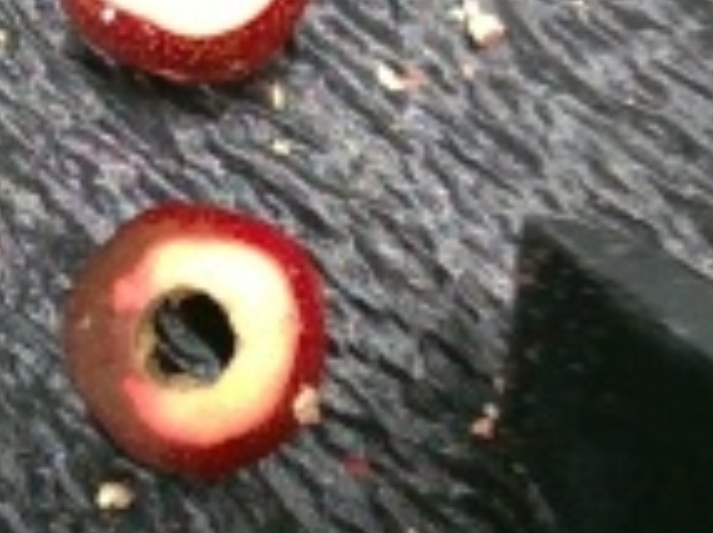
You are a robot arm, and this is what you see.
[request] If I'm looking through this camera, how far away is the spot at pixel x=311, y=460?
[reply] 12.8 cm.
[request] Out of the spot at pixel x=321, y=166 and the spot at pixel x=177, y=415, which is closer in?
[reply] The spot at pixel x=177, y=415.
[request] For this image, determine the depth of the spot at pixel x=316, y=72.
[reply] 13.3 cm.
